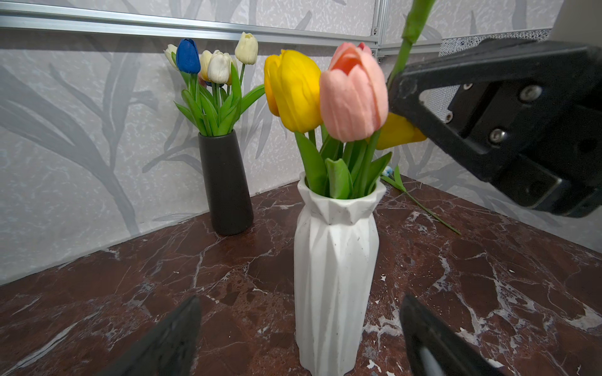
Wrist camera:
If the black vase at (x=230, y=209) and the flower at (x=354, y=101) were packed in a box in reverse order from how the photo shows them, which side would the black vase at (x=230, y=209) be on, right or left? right
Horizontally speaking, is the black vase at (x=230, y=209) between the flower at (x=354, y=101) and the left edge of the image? yes
